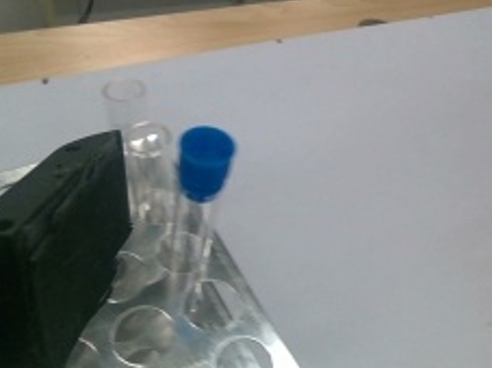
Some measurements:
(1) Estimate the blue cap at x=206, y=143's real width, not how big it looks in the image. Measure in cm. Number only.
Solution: 1.3
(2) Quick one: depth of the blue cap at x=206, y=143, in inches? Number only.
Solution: 5.3
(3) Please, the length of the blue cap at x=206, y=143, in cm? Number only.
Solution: 2.1
